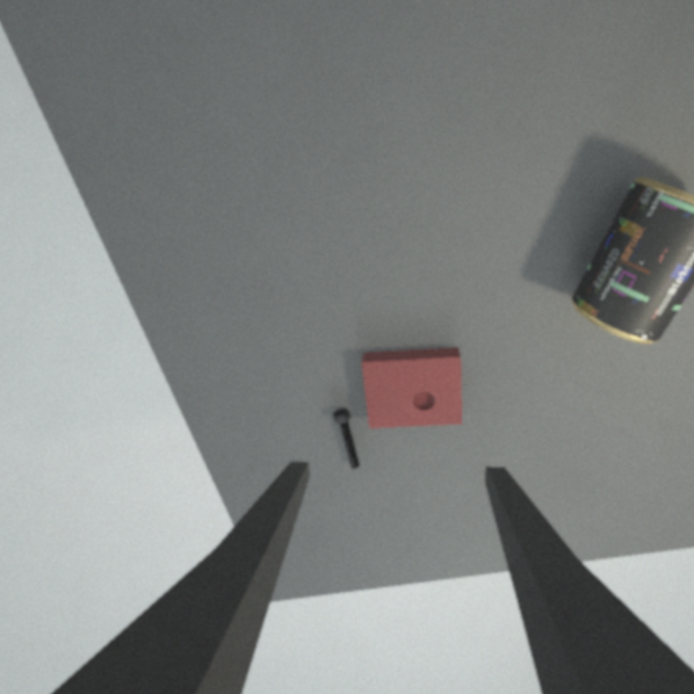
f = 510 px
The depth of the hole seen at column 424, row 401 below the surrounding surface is 8 millimeters.
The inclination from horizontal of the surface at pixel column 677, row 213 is 28 degrees.
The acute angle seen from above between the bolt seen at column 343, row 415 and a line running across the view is 77 degrees.
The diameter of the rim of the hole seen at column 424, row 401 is 21 millimeters.
